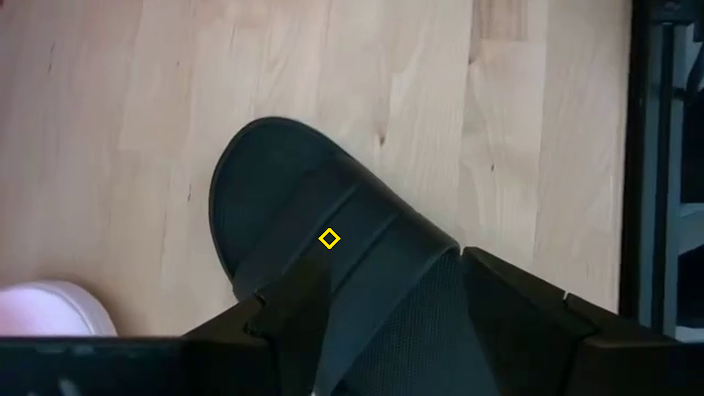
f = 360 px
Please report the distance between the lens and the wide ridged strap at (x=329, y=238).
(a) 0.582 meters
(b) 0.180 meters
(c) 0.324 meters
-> b
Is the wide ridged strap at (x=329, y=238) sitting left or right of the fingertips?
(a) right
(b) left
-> b
